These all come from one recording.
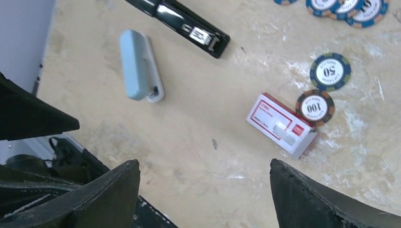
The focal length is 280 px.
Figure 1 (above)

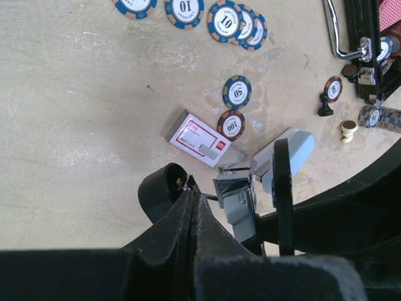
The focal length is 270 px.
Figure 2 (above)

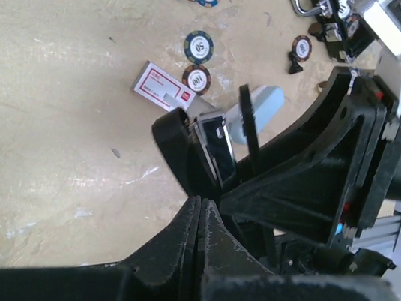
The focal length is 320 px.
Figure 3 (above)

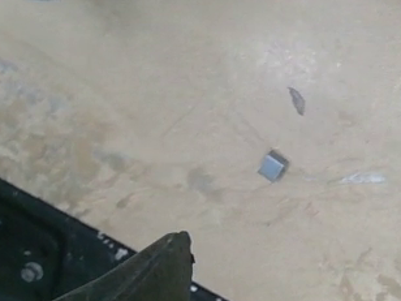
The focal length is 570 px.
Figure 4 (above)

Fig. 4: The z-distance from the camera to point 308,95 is 27 centimeters.
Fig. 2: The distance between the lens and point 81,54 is 23 centimeters.
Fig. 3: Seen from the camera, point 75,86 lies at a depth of 34 centimeters.
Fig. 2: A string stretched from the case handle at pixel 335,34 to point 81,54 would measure 31 centimeters.
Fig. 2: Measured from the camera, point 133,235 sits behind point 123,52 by 7 centimeters.
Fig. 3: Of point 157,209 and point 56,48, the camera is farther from point 157,209.
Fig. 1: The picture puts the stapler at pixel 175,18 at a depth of 34 centimeters.
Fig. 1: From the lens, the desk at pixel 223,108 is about 36 centimeters away.
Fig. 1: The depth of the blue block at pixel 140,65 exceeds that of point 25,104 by 13 centimeters.
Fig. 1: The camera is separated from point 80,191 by 10 centimeters.
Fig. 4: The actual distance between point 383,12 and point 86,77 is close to 17 centimeters.
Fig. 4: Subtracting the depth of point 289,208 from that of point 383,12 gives -6 centimeters.
